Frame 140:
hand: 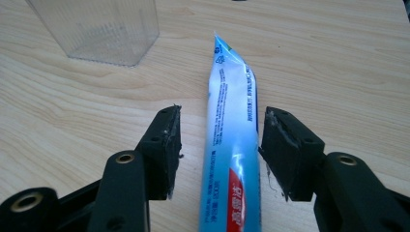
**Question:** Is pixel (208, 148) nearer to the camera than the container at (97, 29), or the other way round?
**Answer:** Pixel (208, 148).

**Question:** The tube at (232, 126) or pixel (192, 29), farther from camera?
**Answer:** Pixel (192, 29).

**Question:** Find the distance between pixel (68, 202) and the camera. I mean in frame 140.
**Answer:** 2.4 inches.

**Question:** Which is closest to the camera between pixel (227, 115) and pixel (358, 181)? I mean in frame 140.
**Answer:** Pixel (358, 181).

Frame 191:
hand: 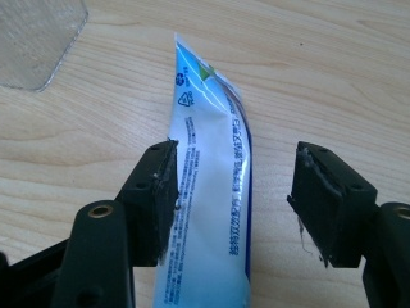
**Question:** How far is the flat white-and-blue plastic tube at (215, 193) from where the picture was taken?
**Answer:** 4.6 inches.

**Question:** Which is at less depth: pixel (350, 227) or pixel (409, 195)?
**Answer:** Pixel (350, 227).

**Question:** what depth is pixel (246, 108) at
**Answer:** 6.9 inches.

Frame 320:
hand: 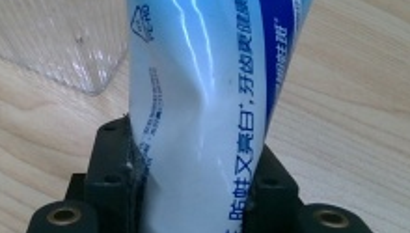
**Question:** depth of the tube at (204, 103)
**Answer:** 2.9 inches.

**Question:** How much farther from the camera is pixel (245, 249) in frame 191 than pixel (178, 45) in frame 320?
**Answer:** 1.3 inches.

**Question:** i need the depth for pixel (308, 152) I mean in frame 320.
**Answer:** 8.3 inches.

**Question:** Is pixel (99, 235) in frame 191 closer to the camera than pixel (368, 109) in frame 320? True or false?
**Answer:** True.

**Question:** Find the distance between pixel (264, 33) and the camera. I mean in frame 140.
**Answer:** 11.3 inches.

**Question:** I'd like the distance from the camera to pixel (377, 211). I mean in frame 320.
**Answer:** 7.9 inches.

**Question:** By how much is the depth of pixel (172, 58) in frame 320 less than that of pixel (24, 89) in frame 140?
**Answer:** 6.3 inches.

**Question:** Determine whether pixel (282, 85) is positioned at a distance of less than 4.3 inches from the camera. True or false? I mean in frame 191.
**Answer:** False.

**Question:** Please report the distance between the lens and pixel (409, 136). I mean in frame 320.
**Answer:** 8.6 inches.

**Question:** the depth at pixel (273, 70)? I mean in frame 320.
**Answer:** 3.0 inches.

